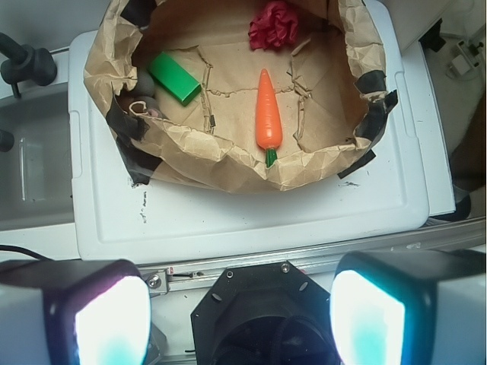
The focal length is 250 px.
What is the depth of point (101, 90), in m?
0.203
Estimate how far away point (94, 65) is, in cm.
20.7
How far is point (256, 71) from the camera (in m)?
0.300
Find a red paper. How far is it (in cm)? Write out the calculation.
Location: (274, 23)
Edge pixels: (249, 25), (298, 25)
Span in the image = 298 - 249 = 49 px
True span ≈ 5.7 cm
Distance = focal length * true span / span in the image = 250 * 5.7 / 49 = 29.1 cm
